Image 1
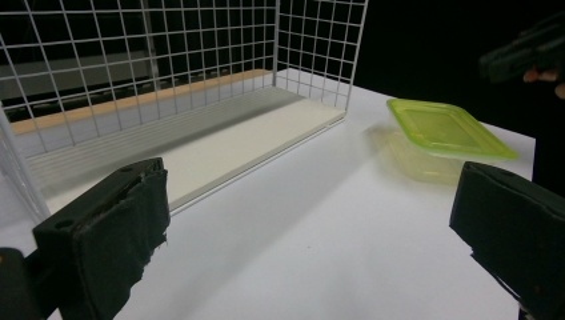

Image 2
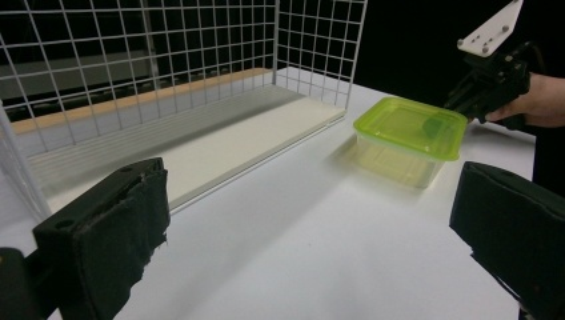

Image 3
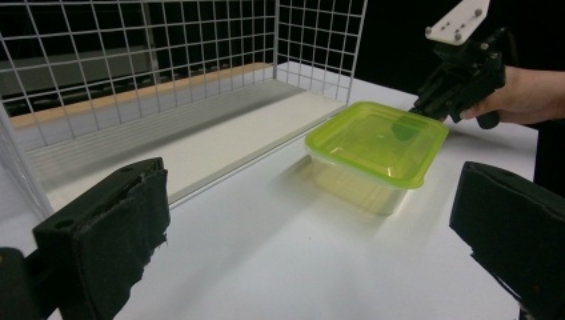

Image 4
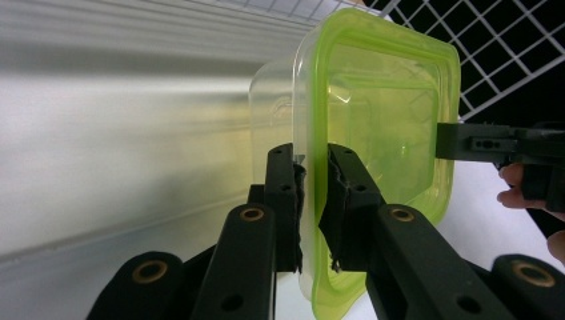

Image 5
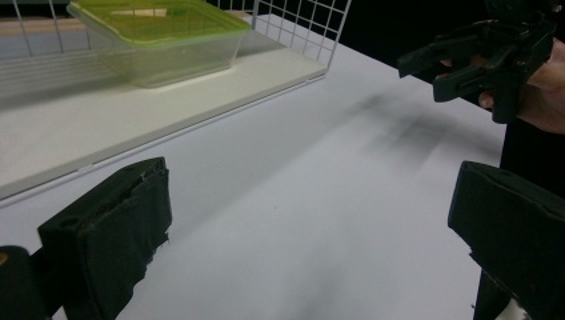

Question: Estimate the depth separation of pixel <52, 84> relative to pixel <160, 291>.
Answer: about 3.7 inches

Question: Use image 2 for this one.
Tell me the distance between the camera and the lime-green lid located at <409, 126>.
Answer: about 14.0 inches

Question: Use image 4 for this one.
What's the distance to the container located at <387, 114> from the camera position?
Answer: about 7.3 inches

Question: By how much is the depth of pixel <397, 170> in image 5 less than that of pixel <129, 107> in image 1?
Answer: 5.4 inches

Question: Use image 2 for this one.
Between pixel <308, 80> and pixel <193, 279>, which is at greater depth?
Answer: pixel <308, 80>

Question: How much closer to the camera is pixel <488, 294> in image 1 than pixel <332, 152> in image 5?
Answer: 3.0 inches

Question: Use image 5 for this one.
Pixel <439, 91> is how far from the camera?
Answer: about 10.6 inches

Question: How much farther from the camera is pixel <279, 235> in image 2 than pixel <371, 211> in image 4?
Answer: 6.6 inches

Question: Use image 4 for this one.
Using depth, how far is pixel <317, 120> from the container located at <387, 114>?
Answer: about 4.2 inches

